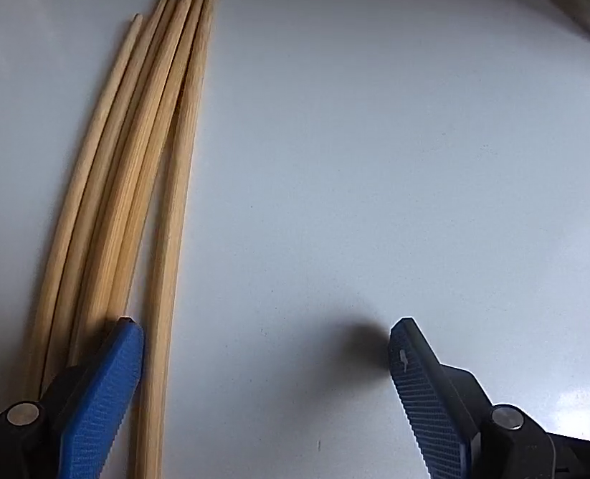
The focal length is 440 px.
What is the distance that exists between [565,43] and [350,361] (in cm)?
19.9

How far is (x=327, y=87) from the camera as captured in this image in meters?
0.16

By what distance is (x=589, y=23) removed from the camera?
198 millimetres

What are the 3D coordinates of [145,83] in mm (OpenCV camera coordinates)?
(-56, -59, 152)

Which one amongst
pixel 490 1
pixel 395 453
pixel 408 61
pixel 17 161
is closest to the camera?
pixel 395 453

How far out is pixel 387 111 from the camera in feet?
0.52

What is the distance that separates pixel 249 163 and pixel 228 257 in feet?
0.11

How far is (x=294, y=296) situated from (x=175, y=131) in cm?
7.3

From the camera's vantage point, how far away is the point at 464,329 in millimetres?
128

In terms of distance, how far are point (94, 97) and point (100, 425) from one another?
0.423ft

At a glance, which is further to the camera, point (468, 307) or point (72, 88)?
point (72, 88)

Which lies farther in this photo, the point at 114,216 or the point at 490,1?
the point at 490,1

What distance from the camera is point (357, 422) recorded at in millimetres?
117

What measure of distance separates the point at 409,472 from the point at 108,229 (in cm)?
11.6

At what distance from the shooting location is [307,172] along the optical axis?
0.15m

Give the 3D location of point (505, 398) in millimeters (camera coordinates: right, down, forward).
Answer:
(66, 49, 120)

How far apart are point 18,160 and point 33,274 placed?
50 millimetres

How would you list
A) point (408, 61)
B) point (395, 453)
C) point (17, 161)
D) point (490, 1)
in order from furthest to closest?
point (490, 1), point (408, 61), point (17, 161), point (395, 453)

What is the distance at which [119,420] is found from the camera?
97 millimetres

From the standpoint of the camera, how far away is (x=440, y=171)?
0.491 feet

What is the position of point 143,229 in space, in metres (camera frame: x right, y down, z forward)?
(-0.048, -0.003, 0.134)

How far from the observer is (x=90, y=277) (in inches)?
4.87

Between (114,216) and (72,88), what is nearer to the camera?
(114,216)
